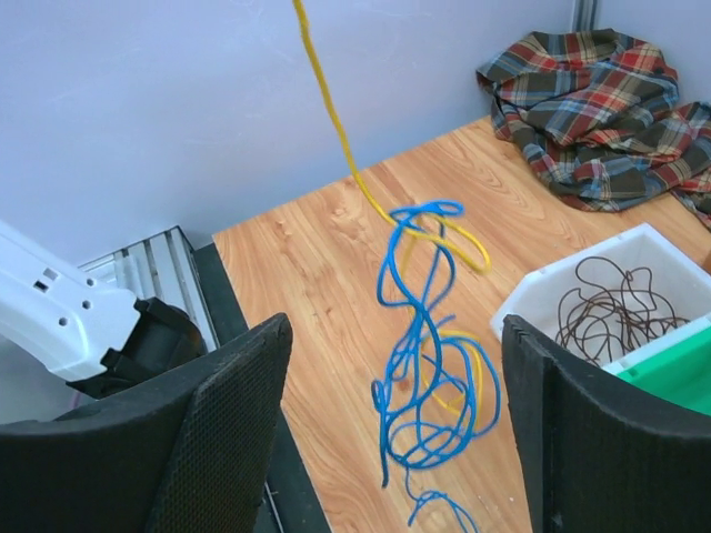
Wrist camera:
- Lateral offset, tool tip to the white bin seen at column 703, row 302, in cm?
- Right: 26.3 cm
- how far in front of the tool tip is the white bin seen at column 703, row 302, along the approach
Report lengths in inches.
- 6.6 in
